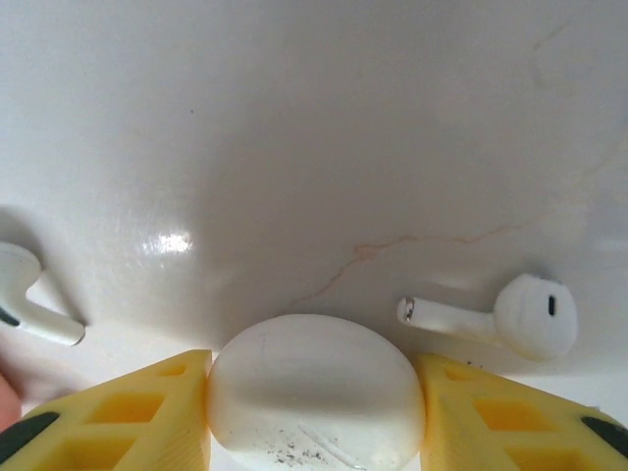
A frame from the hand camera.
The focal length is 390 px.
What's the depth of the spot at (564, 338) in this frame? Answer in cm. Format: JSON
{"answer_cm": 7.3}
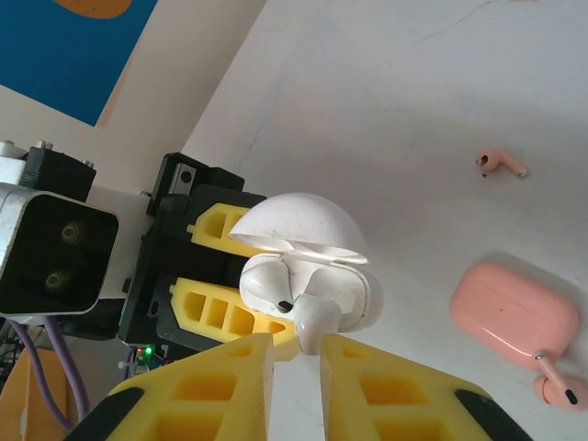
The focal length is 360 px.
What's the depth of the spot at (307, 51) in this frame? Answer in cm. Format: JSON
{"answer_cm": 45.1}
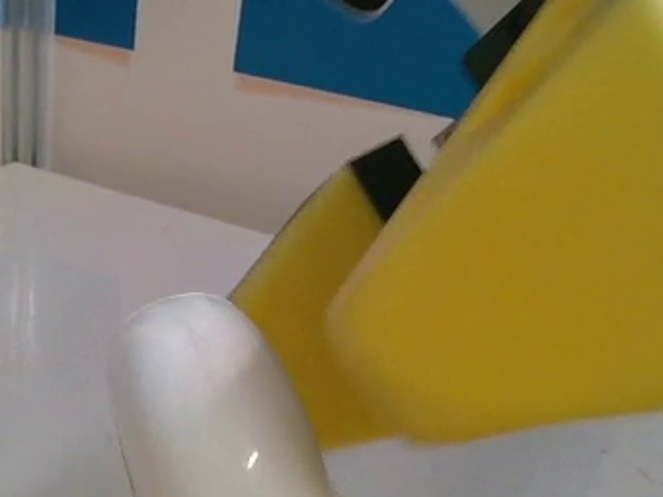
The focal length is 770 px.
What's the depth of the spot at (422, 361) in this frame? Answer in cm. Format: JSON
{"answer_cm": 6.5}
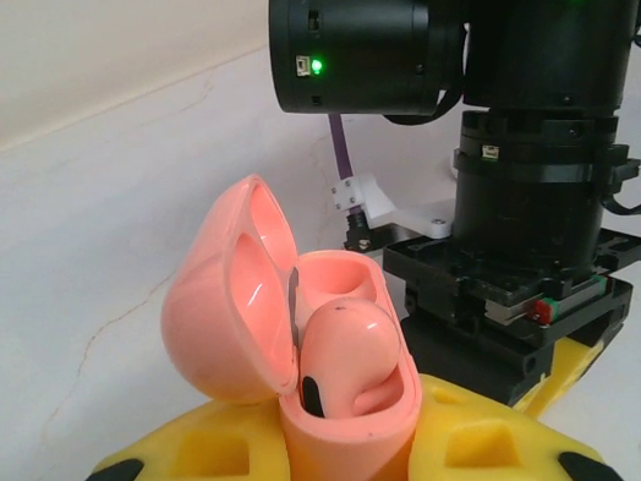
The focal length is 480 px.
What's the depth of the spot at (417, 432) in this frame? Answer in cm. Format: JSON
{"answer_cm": 6.9}
